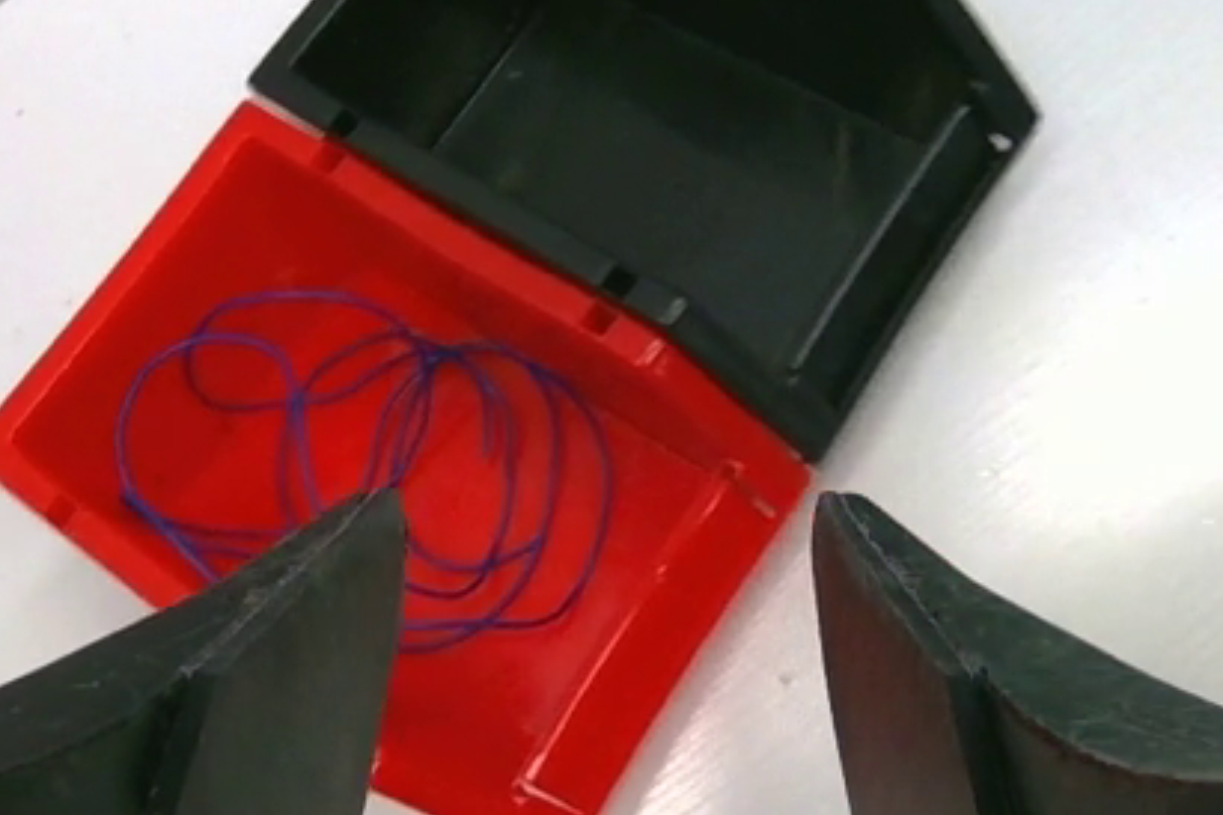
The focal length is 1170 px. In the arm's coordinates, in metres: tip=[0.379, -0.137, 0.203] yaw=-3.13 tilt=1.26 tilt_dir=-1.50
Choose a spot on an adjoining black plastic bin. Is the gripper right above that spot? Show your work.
Adjoining black plastic bin: pixel (712, 93)
Where the gripper would land: (763, 681)
Error right in the image ~ -0.008 m
Error up in the image ~ 0.182 m
Image right, in the arm's axes = (cos(yaw), sin(yaw)) = (cos(-3.13), sin(-3.13)) = (-1.000, -0.012)
Image up, in the arm's axes = (-sin(yaw), cos(yaw)) = (0.012, -1.000)
Move = error right * image right + error up * image up = -0.008 * (-1.000, -0.012) + 0.182 * (0.012, -1.000) = (0.010, -0.182) m
Target = tip + move = (0.379, -0.137) + (0.010, -0.182) = (0.389, -0.319) m
Length of the move = sqrt(0.010**2 + (-0.182)**2) = 0.182 m
Lined up (within 0.02 m)? 0.182 >= 0.02, so no
